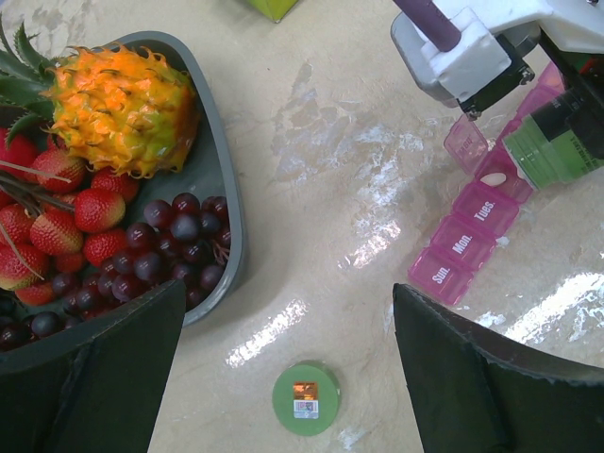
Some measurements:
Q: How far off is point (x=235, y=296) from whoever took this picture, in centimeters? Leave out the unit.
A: 31.1
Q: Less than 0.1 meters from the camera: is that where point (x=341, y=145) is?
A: no
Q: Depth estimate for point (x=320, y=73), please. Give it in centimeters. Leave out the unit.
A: 33.5
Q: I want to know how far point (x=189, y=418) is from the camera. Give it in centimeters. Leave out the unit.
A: 29.9
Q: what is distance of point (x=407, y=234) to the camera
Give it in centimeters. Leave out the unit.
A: 28.9
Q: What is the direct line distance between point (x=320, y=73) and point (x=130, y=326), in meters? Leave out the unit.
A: 0.296
